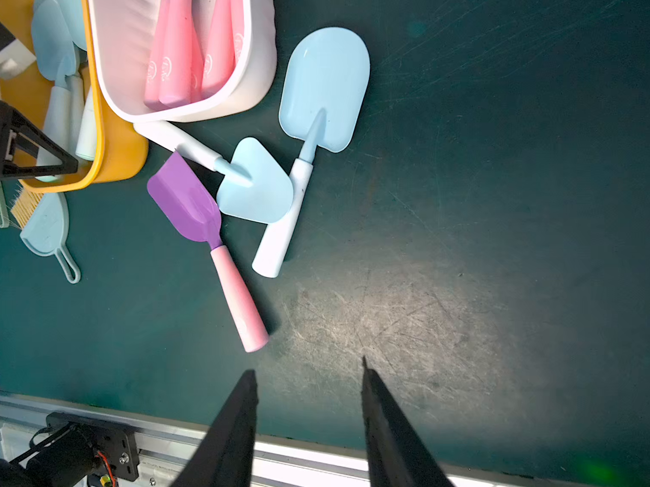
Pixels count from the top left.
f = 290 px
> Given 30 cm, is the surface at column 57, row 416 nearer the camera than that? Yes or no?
no
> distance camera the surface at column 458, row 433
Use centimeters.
25.3 cm
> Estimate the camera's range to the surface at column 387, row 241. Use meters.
0.248 m
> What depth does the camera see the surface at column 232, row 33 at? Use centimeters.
23.6 cm
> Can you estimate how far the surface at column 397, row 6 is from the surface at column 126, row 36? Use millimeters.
250 mm
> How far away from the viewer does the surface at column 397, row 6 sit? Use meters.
0.221 m
